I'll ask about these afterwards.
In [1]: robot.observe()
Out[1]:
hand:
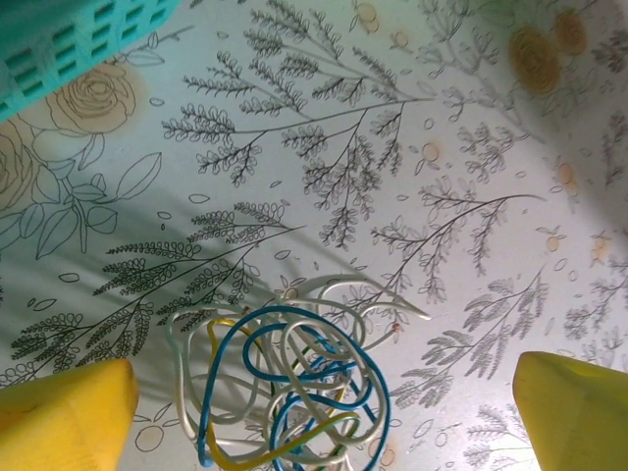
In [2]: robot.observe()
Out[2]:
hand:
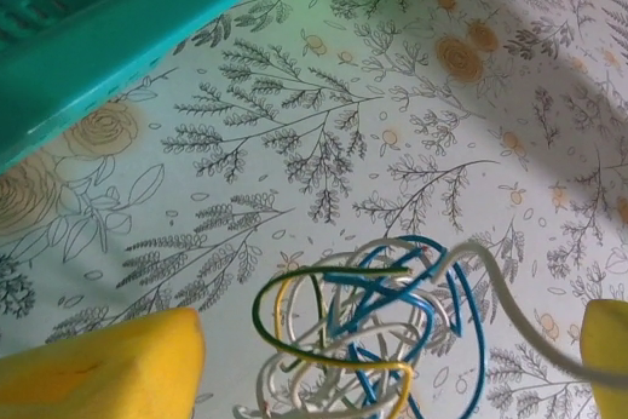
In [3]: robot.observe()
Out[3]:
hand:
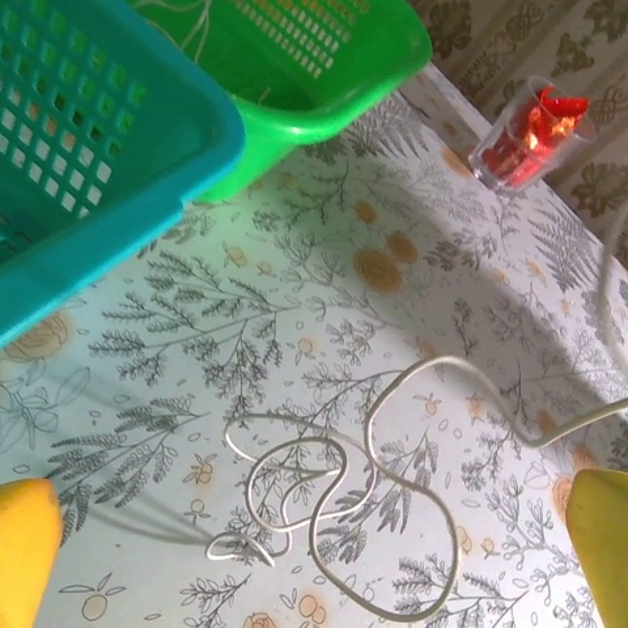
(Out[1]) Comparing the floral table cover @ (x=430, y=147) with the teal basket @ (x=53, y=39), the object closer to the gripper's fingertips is the teal basket.
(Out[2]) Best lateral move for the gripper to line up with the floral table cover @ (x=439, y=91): right.
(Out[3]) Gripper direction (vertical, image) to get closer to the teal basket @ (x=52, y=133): up.
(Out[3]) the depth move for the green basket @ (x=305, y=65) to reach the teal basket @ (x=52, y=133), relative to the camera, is closer
